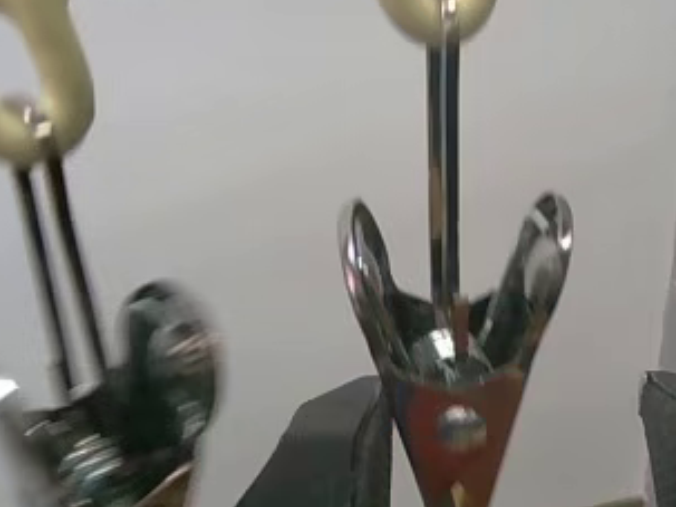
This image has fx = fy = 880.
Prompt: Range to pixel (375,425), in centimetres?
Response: Around 8.7 centimetres.

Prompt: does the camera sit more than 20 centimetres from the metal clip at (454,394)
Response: No.

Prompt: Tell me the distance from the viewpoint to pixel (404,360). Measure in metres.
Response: Estimated at 0.105 metres.

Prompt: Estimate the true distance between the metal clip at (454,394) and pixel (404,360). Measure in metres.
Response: Best guess: 0.007 metres.

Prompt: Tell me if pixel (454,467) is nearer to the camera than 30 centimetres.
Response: Yes.

